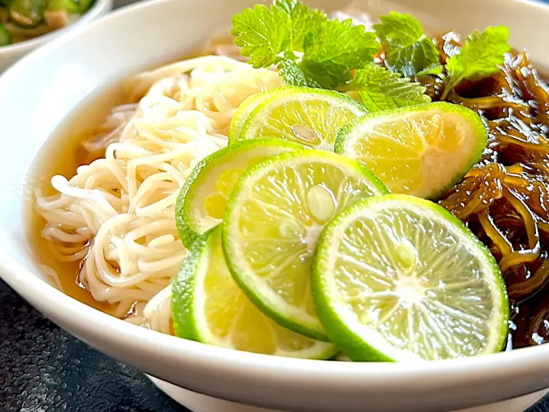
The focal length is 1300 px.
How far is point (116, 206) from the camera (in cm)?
37.5
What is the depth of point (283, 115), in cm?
35.5
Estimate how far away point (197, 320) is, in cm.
30.8
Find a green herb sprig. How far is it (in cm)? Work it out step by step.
Position in the image: (357, 52)
Opposite edges: (232, 33), (495, 70)
Apparent size = sqrt((495 - 232)^2 + (70 - 33)^2) = 266 px
Actual size ≈ 7.9 cm
Depth = focal length * actual size / apparent size = 1300 * 7.9 / 266 = 38.6 cm
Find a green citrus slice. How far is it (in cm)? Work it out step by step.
Position in the image: (407, 283)
Opposite edges: (317, 249), (508, 323)
Apparent size = sqrt((508 - 317)^2 + (323 - 249)^2) = 205 px
Actual size ≈ 4.9 cm
Depth = focal length * actual size / apparent size = 1300 * 4.9 / 205 = 31.1 cm
